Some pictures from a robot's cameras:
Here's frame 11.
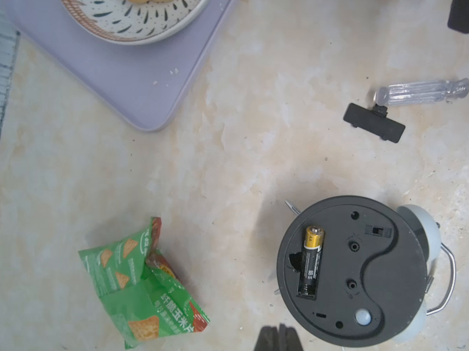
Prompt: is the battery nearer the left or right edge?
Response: right

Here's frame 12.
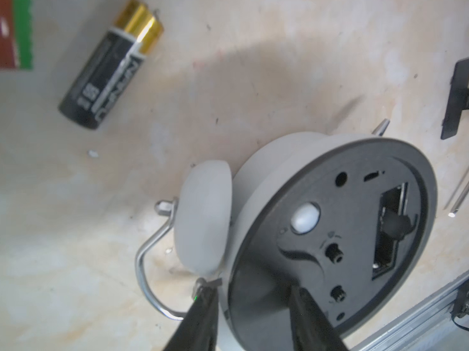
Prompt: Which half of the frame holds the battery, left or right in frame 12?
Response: left

